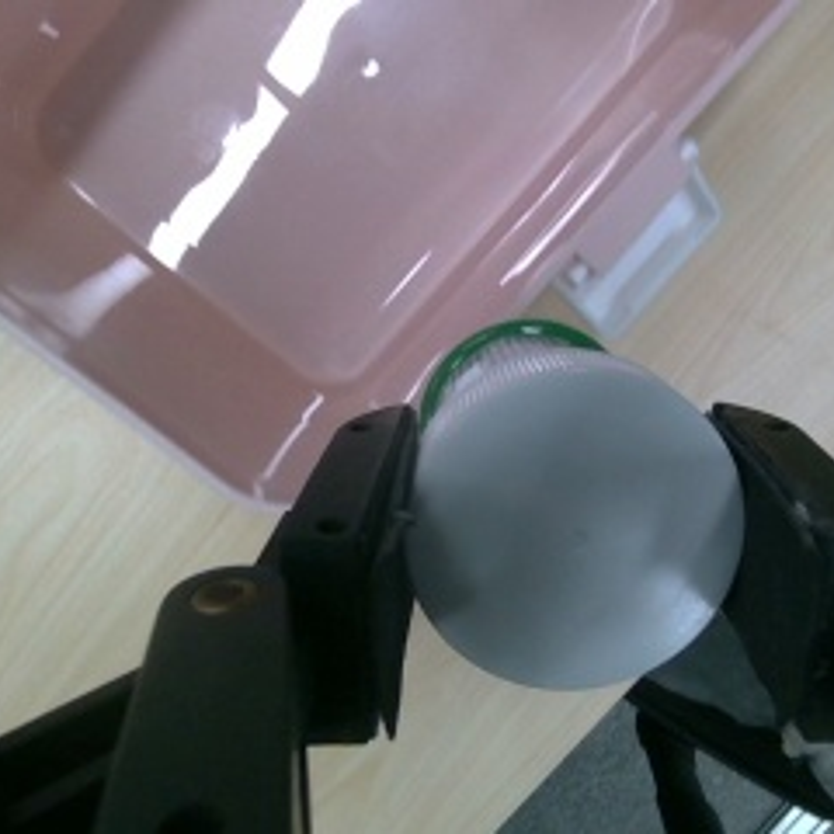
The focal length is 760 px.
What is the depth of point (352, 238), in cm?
28.3
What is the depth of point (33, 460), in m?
0.284
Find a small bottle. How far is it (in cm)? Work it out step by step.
Position in the image: (571, 519)
Edge pixels: (413, 489), (741, 527)
Size in the image = sqrt((741 - 413)**2 + (527 - 489)**2) = 330 px
Actual size ~ 3.9 cm
Depth = focal length * actual size / size in the image = 760 * 3.9 / 330 = 9.0 cm
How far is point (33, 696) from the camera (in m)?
0.305
